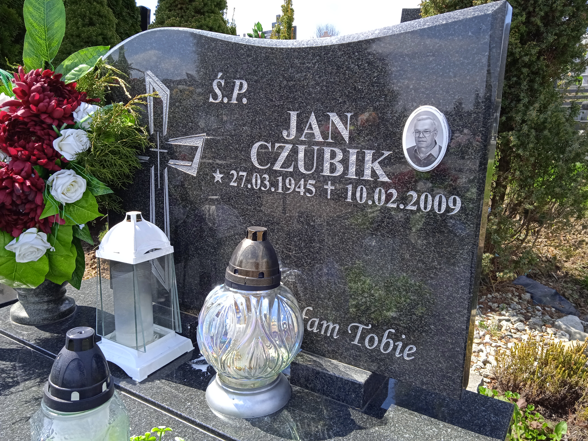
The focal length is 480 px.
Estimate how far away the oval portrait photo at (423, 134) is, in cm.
83.8
